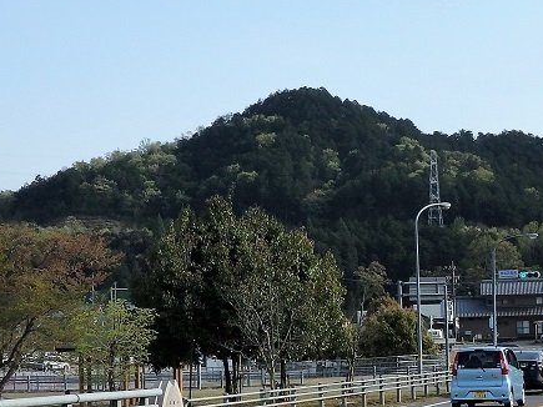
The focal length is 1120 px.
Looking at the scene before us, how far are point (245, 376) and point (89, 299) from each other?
27.9 feet

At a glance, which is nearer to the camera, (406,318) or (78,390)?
(78,390)

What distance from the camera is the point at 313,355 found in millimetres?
47398

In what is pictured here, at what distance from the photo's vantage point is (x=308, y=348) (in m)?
45.4

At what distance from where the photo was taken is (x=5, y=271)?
4235 cm

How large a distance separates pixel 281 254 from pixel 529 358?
10765 millimetres

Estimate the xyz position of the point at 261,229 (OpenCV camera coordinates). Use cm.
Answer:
(-43, 108, 4693)

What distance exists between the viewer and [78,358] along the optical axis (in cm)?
4450

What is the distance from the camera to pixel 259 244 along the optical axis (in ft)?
148

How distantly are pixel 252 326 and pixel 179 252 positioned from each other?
5259 millimetres

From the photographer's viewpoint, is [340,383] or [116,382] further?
[116,382]

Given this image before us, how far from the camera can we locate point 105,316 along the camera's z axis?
145ft

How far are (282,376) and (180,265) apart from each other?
20.5 feet

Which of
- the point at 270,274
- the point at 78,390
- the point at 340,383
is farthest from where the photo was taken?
the point at 78,390

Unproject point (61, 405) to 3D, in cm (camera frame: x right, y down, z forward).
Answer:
(-368, 354, 1948)

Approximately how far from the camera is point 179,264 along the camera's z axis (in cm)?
4616

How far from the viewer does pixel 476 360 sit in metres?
34.0

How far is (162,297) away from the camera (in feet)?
154

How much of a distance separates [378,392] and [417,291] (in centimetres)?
924

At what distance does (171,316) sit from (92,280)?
3.61m

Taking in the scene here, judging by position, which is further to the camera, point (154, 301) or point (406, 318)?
point (406, 318)

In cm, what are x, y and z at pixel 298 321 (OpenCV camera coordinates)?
(109, 470, 4463)

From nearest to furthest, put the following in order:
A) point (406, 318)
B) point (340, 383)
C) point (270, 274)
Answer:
point (340, 383), point (270, 274), point (406, 318)
